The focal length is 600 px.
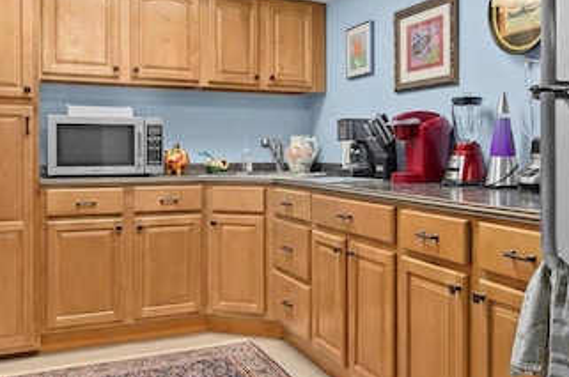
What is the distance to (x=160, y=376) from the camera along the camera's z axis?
300cm

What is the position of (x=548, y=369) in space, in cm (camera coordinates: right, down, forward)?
(47, 32, 104)

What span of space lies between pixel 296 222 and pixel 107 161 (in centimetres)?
132

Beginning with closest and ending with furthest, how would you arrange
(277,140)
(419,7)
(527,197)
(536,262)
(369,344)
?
(536,262), (527,197), (369,344), (419,7), (277,140)

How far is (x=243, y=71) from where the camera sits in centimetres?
411

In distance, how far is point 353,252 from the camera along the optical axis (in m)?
2.55

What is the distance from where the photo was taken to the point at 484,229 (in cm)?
175

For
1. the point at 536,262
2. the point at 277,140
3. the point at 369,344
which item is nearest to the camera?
the point at 536,262

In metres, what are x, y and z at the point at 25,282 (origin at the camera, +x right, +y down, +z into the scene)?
(-1.35, 0.49, 3.39)

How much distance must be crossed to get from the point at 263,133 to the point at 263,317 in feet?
4.88

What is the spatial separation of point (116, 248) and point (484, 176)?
2.12 metres

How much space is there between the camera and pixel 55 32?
3.71 meters

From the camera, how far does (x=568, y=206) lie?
1.02 meters

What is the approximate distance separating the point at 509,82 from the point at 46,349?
282 centimetres

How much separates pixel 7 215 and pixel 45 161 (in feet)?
2.19

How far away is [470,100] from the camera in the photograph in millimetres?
2659

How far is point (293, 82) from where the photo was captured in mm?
4261

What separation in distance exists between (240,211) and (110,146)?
90 centimetres

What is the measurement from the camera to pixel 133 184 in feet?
11.8

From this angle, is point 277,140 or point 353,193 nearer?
point 353,193

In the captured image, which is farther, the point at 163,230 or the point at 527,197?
the point at 163,230

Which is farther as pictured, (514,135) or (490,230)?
(514,135)

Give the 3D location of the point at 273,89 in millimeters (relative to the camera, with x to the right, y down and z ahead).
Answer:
(-64, -706, 4237)
